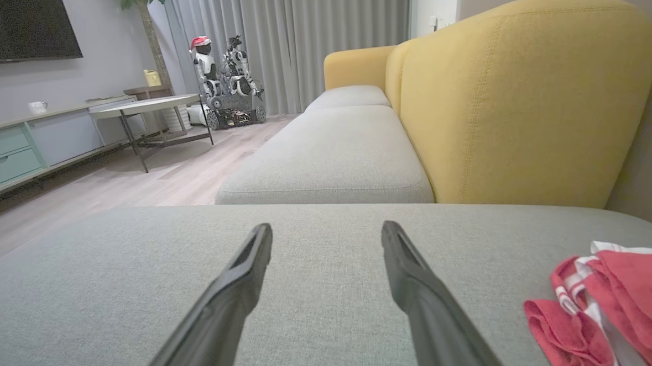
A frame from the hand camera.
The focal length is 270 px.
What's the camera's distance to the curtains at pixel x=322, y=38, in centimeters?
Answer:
~351.3 cm
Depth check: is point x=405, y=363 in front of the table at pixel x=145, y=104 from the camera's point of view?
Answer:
Yep
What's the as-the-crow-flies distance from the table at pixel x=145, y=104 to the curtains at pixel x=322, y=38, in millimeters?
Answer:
~2289 mm
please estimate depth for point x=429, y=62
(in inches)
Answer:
~32.3 in
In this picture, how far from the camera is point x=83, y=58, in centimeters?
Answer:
~244.8 cm
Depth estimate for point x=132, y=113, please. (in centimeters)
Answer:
~192.4 cm
